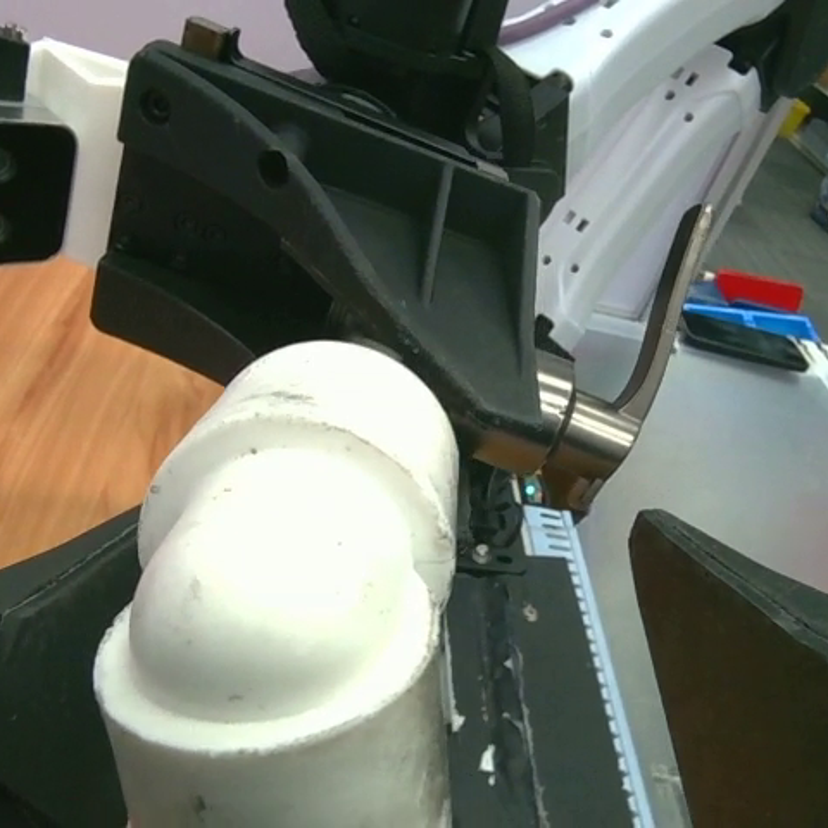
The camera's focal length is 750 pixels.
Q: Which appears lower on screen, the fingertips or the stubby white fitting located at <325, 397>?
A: the fingertips
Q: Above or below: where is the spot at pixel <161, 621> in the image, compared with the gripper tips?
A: below
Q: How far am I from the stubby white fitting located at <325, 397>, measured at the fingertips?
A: 0.070 m
